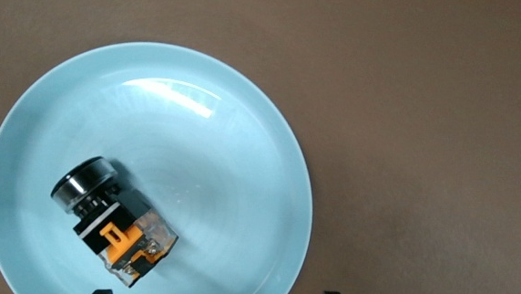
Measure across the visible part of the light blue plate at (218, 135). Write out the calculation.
Physical size: about 18.7 cm
Opposite edges: (1, 127), (296, 278)
Size in the image = sqrt((296 - 1)^2 + (278 - 127)^2) = 331 px
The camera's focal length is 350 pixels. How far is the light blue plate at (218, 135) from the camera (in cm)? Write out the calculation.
Depth = focal length * physical size / size in the image = 350 * 18.7 / 331 = 19.8 cm
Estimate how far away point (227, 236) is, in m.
0.216
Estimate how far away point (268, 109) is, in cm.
19.3
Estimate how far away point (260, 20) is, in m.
0.203
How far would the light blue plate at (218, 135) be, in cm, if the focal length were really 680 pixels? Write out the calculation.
Depth = focal length * physical size / size in the image = 680 * 18.7 / 331 = 38.4 cm
